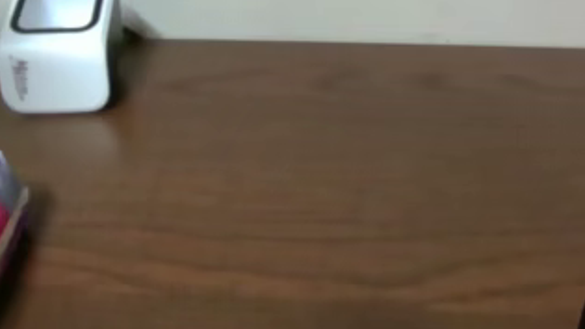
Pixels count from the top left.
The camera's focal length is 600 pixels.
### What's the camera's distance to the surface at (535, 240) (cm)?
36.3 centimetres

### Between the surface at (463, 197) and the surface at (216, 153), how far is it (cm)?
17.3 centimetres

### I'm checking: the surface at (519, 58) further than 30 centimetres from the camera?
yes

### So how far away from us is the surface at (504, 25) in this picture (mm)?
585 millimetres

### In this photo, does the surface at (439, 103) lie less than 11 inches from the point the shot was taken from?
no

